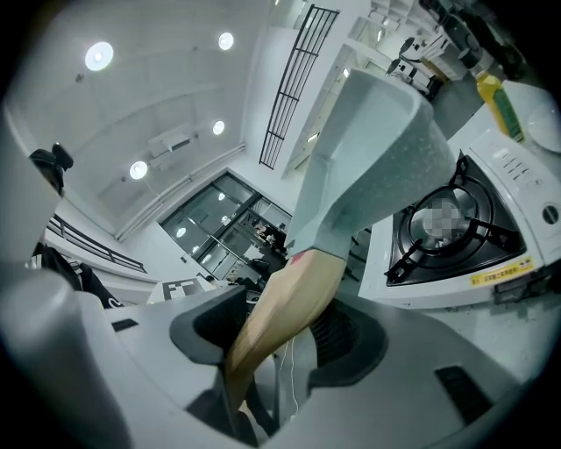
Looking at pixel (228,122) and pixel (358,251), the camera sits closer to pixel (358,251).
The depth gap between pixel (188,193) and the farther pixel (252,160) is 5.4 feet.
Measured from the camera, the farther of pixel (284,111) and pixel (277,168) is pixel (277,168).
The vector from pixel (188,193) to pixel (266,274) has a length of 13.7 feet.
